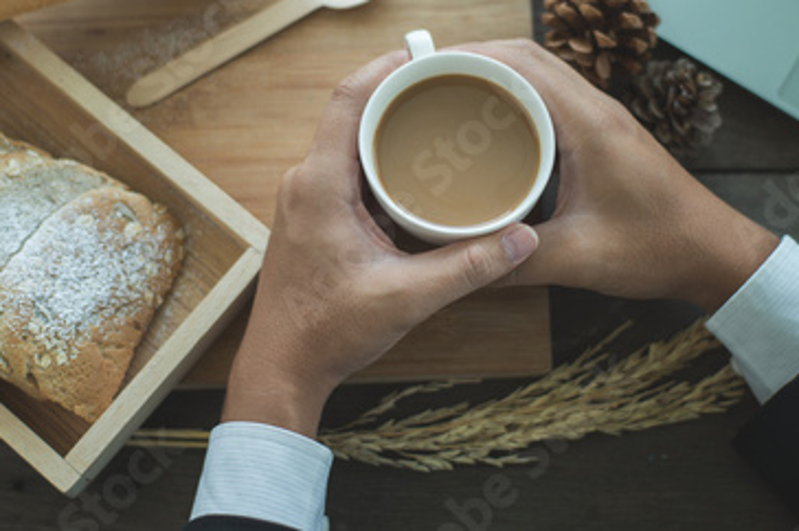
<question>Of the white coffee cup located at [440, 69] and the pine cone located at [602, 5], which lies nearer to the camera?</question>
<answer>Should be the white coffee cup.</answer>
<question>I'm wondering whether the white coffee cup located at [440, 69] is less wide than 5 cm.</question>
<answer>nope</answer>
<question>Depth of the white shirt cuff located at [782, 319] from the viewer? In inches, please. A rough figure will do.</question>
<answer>20 in, roughly.</answer>
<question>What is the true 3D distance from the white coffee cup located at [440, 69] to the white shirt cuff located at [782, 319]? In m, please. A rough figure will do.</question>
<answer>Straight line: 0.20 m.</answer>
